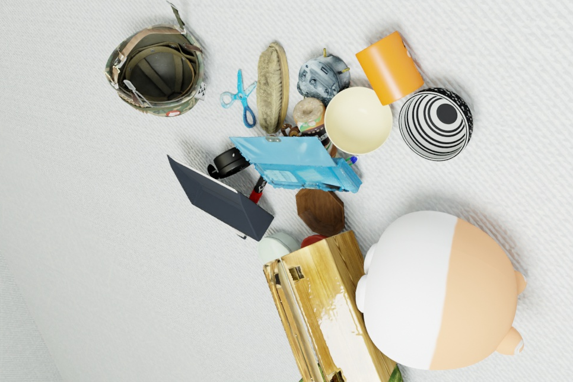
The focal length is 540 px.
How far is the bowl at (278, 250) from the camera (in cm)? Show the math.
Opposite edges: (259, 258), (298, 240)
Real size across the line of sight ≈ 10.2 cm
Size in the image = √((298 - 259)² + (258 - 240)²) = 43 px
Distance from the camera = focal length × real size / size in the image = 540 × 10.2 / 43 = 128.1 cm
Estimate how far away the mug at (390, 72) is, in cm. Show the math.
Opposite edges: (376, 41), (404, 96)
Real size across the line of sight ≈ 10.3 cm
Size in the image = √((404 - 376)² + (96 - 41)²) = 62 px
Distance from the camera = focal length × real size / size in the image = 540 × 10.3 / 62 = 89.7 cm
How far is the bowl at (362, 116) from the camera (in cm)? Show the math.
Opposite edges: (324, 121), (393, 120)
Real size across the line of sight ≈ 12.3 cm
Size in the image = √((393 - 324)² + (121 - 120)²) = 69 px
Distance from the camera = focal length × real size / size in the image = 540 × 12.3 / 69 = 96.3 cm
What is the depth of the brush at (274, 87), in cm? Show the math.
Opposite edges: (272, 42), (272, 134)
Real size across the line of sight ≈ 18.3 cm
Size in the image = 134 - 42 = 92 px
Distance from the camera = focal length × real size / size in the image = 540 × 18.3 / 92 = 107.4 cm
